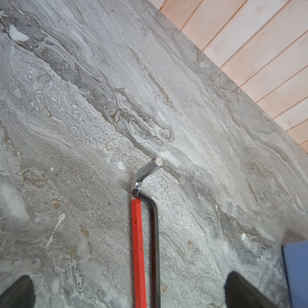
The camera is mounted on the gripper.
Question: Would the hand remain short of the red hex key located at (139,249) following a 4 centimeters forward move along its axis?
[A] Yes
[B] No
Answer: A

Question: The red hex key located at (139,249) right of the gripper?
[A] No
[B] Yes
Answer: B

